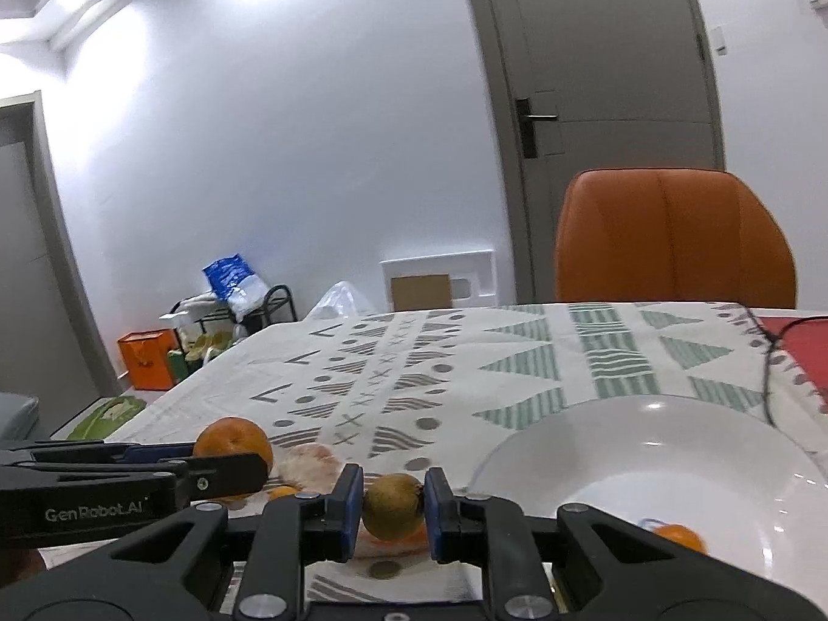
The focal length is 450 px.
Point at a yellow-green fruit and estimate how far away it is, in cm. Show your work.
Pixel: (392, 499)
Endpoints: (390, 474), (394, 540)
Span in pixels = √((394 - 390)² + (540 - 474)²) = 66 px
True span ≈ 1.9 cm
Depth = focal length × true span / span in pixels = 450 × 1.9 / 66 = 13.0 cm
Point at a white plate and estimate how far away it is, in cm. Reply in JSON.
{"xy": [703, 466], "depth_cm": 22.3}
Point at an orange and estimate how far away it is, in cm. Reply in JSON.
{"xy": [231, 434], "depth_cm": 20.5}
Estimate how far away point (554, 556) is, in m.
0.084
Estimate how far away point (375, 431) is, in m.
0.351
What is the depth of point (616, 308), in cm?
49.5
